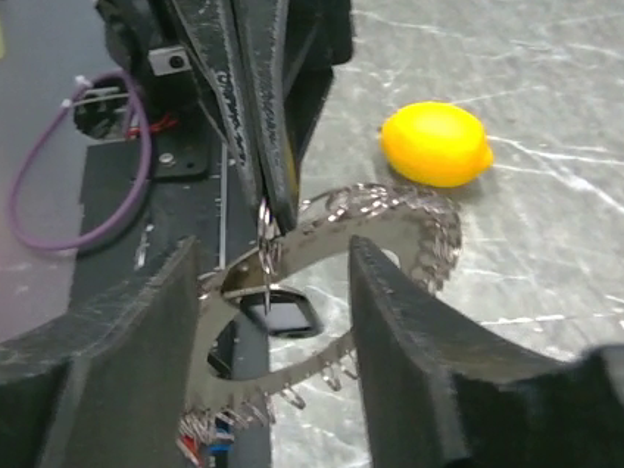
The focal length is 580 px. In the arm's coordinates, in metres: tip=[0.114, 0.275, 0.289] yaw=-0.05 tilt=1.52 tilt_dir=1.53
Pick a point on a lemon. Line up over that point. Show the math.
Lemon: pixel (433, 142)
Spot straight below the gripper: (319, 466)
Offset right in the image ~ 0.095 m
Offset up in the image ~ 0.218 m
Image right, in the arm's axes = (cos(yaw), sin(yaw)) = (cos(-0.05), sin(-0.05)) = (0.999, -0.050)
Image up, in the arm's axes = (-sin(yaw), cos(yaw)) = (0.050, 0.999)
Move = offset right * image right + offset up * image up = 0.095 * (0.999, -0.050) + 0.218 * (0.050, 0.999) = (0.106, 0.213) m
New position = tip + move = (0.114, 0.275) + (0.106, 0.213) = (0.220, 0.488) m
Distance to move = sqrt(0.106**2 + 0.213**2) = 0.238 m
Lined up already (within 0.02 m)? 0.238 >= 0.02, so no
